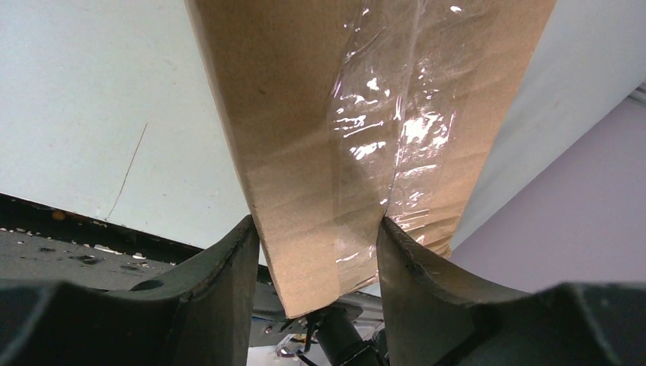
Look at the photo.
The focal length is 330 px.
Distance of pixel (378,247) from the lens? 0.140 m
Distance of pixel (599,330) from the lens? 0.033 m
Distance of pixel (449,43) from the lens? 0.098 m
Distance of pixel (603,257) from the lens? 0.642 m
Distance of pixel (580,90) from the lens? 0.519 m
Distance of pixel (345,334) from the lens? 0.503 m
